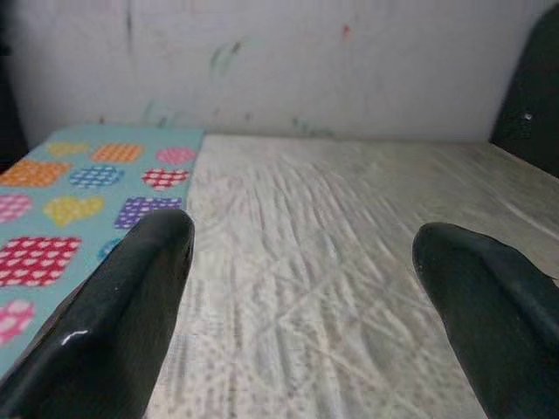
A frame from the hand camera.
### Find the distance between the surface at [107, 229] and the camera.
It's roughly 71.1 centimeters from the lens.

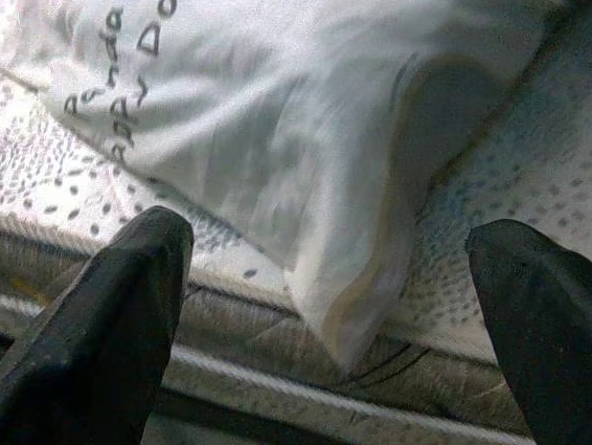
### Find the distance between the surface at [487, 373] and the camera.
It's roughly 23.7 centimeters from the lens.

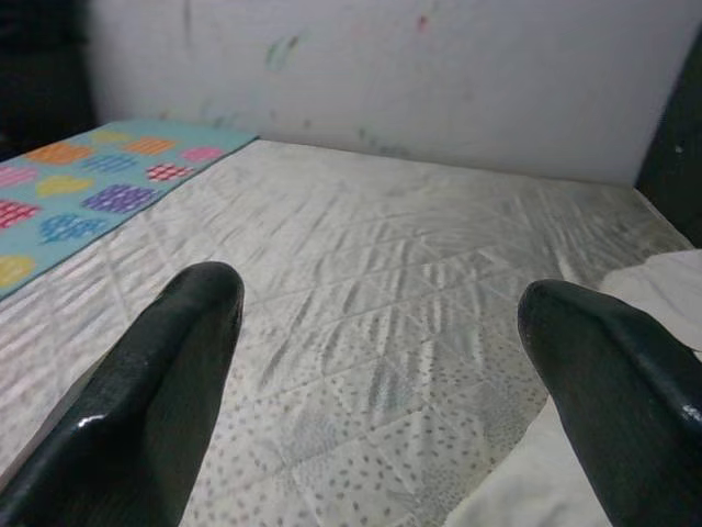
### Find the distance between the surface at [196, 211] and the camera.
It's roughly 95.5 centimeters from the lens.

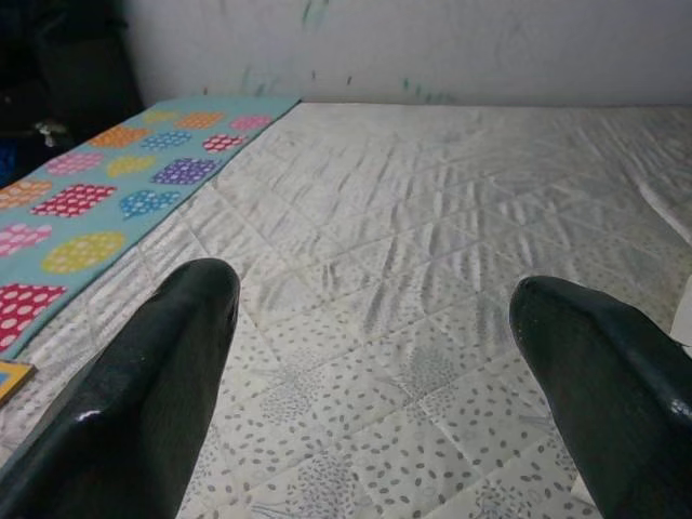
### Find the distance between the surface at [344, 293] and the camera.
It's roughly 61.0 centimeters from the lens.

